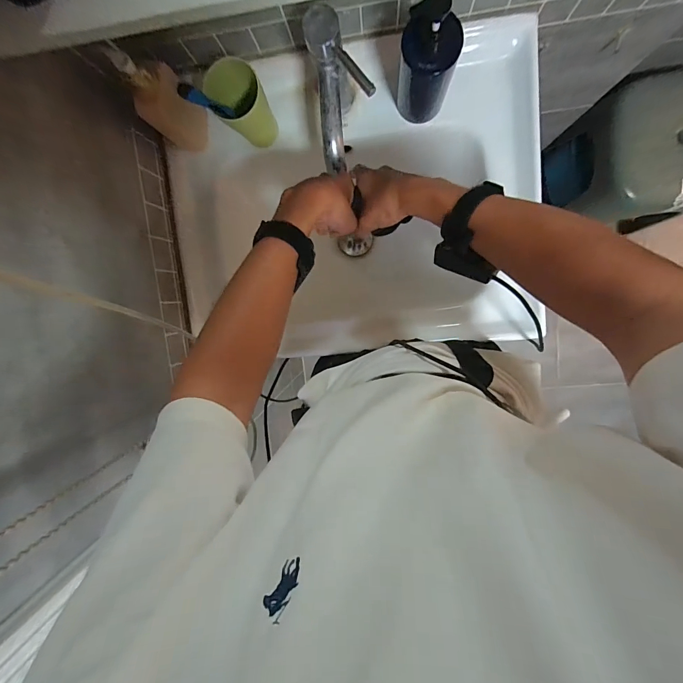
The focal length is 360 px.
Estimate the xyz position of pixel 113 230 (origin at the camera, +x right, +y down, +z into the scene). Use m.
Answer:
(-0.285, -0.138, 0.451)

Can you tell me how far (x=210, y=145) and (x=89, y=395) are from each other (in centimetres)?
43.1

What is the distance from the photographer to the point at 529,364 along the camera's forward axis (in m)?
0.44

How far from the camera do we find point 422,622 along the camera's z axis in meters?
0.17

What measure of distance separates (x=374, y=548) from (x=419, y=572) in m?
0.03

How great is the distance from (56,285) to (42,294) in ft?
0.07

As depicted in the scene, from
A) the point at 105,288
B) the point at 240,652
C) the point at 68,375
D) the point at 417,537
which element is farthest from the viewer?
the point at 105,288

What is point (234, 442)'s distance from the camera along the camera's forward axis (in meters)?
0.27

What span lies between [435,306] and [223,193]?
461 mm

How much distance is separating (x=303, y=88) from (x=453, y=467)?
60.4 cm

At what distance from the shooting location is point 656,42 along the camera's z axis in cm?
62.4

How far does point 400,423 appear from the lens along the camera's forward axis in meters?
0.29

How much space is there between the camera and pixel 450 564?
0.618 feet

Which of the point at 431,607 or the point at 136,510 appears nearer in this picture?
the point at 431,607

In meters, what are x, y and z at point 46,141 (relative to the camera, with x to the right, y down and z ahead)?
(-0.304, -0.206, 0.372)

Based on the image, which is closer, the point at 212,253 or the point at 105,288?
the point at 105,288

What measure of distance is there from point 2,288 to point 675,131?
131.1 cm

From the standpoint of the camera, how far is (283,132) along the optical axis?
1.995 feet

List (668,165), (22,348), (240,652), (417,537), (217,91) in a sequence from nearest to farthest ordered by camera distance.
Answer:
(240,652), (417,537), (22,348), (217,91), (668,165)

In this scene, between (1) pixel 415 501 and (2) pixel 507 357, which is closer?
(1) pixel 415 501

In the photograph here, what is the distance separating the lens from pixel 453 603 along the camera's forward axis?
0.561ft

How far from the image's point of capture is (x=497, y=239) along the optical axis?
0.32 metres

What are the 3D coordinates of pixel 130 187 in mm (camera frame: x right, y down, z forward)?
(-296, -215, 505)
